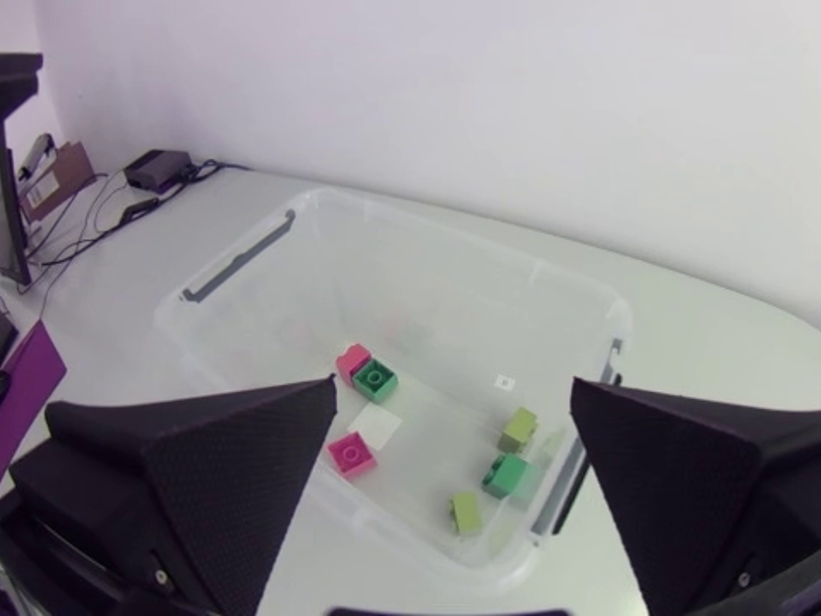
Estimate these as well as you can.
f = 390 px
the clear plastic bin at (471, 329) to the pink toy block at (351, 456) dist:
154 millimeters
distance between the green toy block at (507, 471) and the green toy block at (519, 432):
39 millimeters
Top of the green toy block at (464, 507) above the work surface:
34 millimeters
